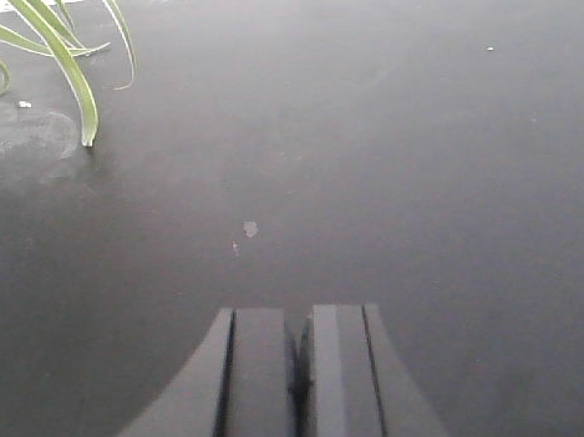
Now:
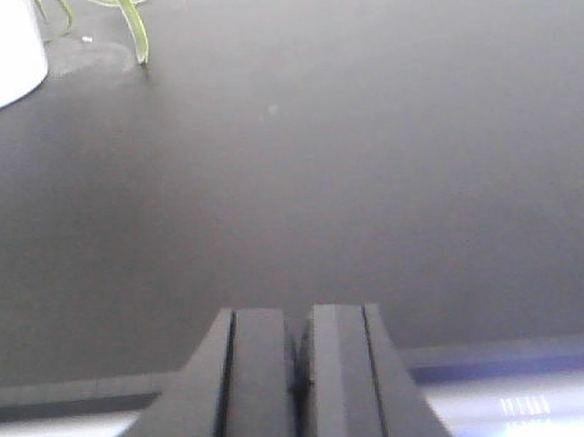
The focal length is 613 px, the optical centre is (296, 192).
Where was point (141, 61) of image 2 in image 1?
[86, 143]
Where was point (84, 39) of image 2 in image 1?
[20, 104]
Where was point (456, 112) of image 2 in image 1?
[504, 248]
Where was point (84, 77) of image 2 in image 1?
[12, 165]
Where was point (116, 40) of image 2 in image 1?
[60, 106]
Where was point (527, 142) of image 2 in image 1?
out of view
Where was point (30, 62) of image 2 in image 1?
out of view
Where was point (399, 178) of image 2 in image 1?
[435, 375]
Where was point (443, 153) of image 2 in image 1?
[496, 327]
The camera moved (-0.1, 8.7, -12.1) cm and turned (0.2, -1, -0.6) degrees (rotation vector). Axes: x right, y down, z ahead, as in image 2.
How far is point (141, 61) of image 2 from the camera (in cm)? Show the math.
Same point in image 1: (86, 143)
Lens distortion: small
Without the rotation = (86, 143) rotated by (-0.2, 1, 0.6) degrees = (98, 143)
Shift in y = 143 − 61 = 82 px
Pixels from centre = 143 − 192 = -49 px
Depth = (focal length × move down − pixels from centre × move ahead) / shift = (613 × 8.7 − (-49) × (-12.1)) / 82 = (5333.1 − 592.9) / 82 = 4740.2 / 82 = 57.8 cm
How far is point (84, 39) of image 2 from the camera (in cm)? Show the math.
Same point in image 1: (20, 104)
Lens distortion: small
Without the rotation = (20, 104) rotated by (-0.2, 1, 0.6) degrees = (34, 104)
Shift in y = 104 − 39 = 65 px
Pixels from centre = 104 − 192 = -88 px
Depth = (focal length × move down − pixels from centre × move ahead) / shift = (613 × 8.7 − (-88) × (-12.1)) / 65 = (5333.1 − 1064.8) / 65 = 4268.3 / 65 = 65.7 cm
